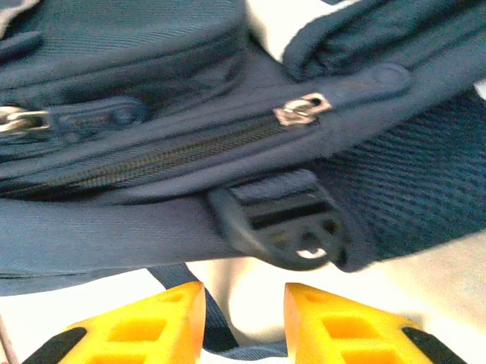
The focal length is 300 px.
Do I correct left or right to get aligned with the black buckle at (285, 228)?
right
